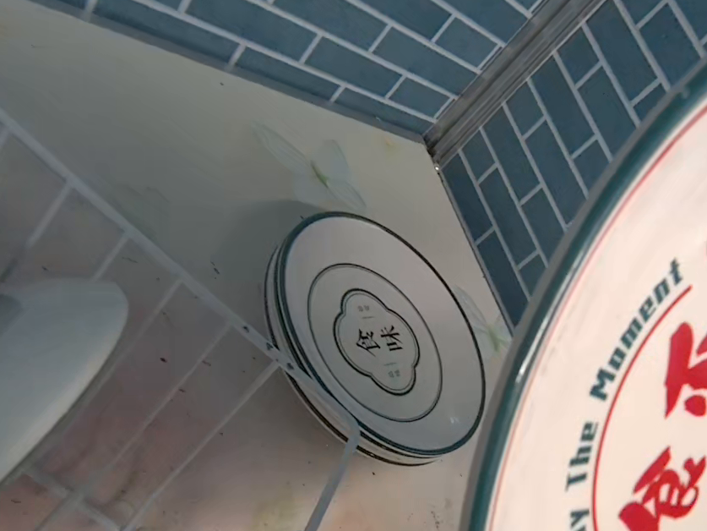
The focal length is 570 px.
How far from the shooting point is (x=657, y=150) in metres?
0.10

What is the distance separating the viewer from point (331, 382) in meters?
0.38

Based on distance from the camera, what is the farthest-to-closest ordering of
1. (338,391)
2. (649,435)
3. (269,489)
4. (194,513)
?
(338,391) → (269,489) → (194,513) → (649,435)

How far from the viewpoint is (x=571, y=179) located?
2.229 ft

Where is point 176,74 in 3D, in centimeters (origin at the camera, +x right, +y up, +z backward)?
(-13.6, 13.5, -52.0)

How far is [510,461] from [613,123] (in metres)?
0.64

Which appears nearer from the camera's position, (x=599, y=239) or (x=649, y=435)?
(x=599, y=239)

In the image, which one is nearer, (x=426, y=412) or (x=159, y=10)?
(x=426, y=412)

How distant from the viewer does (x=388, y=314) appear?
461 millimetres

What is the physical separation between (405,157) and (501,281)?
0.644 feet

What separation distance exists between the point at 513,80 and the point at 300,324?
19.18 inches

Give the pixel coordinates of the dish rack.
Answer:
(270, 342)

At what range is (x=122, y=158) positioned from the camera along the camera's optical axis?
0.43m

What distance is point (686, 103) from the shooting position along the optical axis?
0.10 meters

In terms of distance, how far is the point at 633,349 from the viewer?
11.2cm

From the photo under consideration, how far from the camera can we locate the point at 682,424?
127mm

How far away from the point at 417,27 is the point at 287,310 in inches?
15.56

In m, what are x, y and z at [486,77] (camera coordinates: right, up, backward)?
(0.172, 0.213, -0.746)
